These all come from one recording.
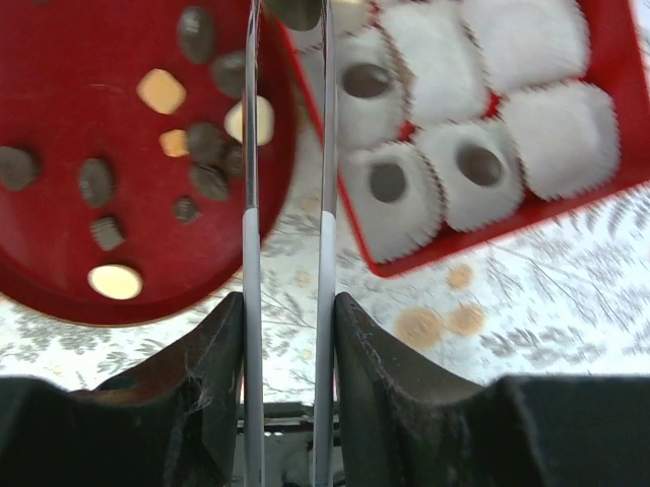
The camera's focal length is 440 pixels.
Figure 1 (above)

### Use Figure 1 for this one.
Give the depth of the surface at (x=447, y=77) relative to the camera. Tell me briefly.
Somewhere near 12.9in.

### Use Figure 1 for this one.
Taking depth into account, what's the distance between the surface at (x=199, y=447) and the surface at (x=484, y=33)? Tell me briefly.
It's about 13.3in.

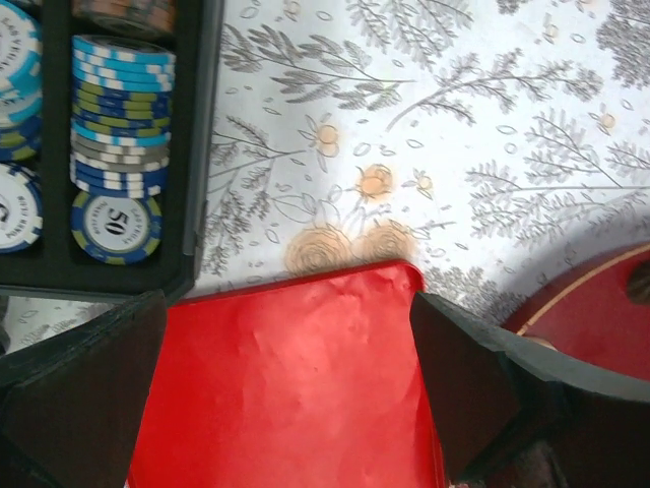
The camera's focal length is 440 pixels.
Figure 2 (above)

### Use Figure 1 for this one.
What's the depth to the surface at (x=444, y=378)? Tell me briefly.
Its depth is about 3.1in.

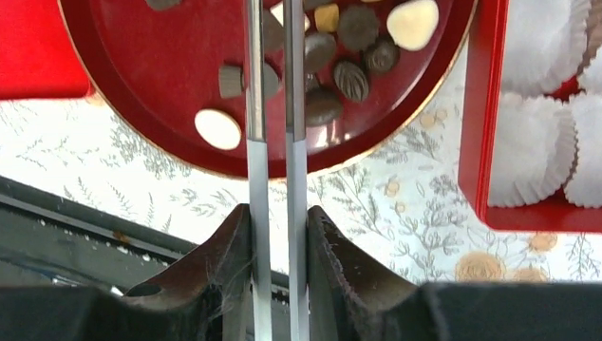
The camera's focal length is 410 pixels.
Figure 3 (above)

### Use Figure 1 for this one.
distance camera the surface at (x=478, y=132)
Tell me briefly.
The surface at (x=478, y=132) sits about 13.3in away.

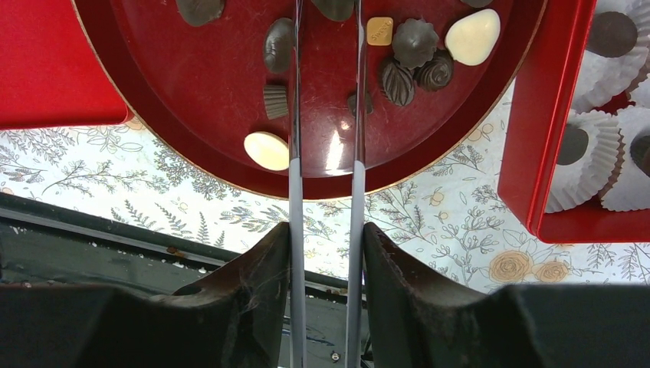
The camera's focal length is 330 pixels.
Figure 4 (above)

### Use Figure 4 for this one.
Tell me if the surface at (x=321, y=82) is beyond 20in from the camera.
no

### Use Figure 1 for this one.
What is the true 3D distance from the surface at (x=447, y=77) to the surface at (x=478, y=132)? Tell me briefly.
The distance is about 1.8in.

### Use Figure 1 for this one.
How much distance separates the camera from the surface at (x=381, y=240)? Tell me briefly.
Close to 13.6in.

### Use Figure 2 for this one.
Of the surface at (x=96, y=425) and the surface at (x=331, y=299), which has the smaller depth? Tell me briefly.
The surface at (x=96, y=425).

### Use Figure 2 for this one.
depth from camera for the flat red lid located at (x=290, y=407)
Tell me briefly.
Around 10.9in.

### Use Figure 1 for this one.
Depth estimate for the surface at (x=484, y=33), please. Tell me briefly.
Around 12.7in.

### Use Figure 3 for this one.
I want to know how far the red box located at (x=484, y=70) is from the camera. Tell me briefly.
Depth: 10.3in.

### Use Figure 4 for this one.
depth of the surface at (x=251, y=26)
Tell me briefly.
About 9.3in.

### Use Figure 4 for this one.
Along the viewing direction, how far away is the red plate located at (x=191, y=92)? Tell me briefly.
Looks like 10.2in.

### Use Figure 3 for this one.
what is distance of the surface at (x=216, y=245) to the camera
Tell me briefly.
It's 3.9in away.

